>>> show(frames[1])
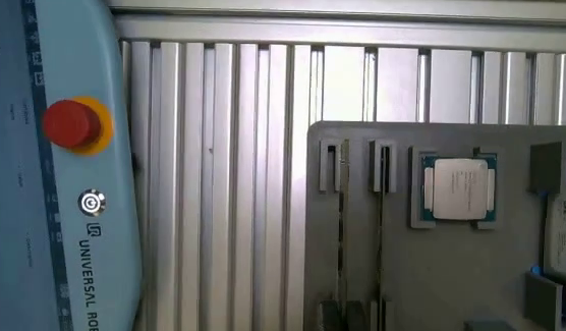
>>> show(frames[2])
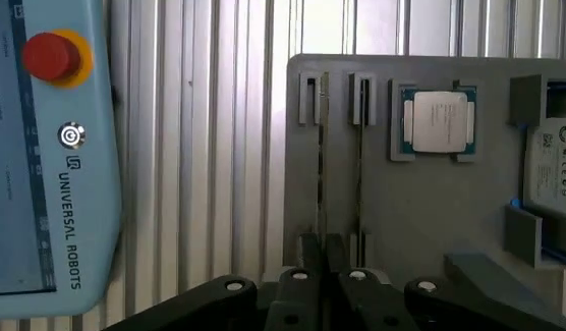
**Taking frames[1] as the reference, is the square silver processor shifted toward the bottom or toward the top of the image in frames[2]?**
toward the top

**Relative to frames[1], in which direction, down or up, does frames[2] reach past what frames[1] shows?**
down

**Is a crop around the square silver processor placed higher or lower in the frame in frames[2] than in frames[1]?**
higher

